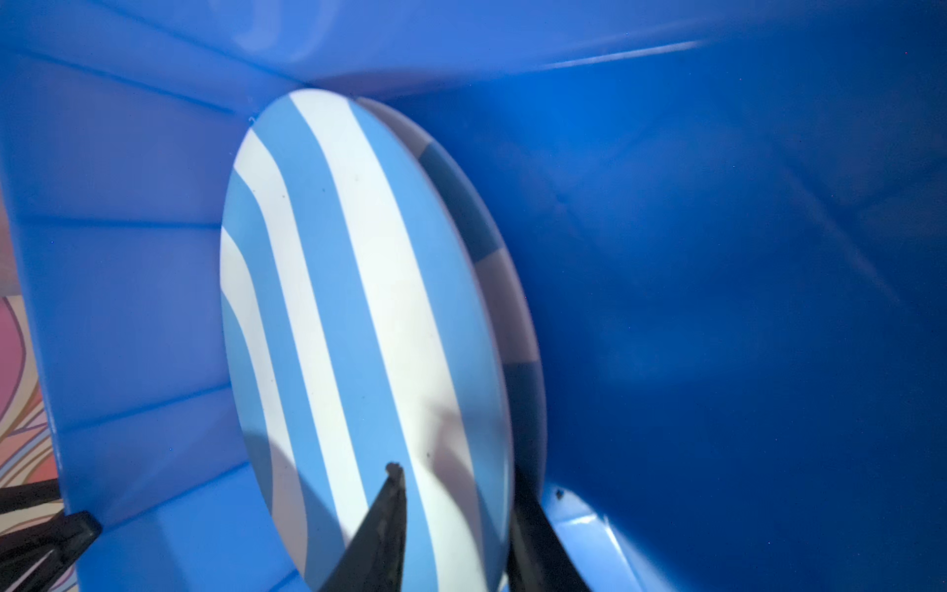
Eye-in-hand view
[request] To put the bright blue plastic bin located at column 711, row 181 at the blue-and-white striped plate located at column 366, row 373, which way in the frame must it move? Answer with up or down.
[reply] down
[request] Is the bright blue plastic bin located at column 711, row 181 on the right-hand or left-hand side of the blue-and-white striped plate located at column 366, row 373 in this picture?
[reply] right
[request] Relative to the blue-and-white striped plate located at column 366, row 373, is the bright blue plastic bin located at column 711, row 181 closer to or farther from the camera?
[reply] closer
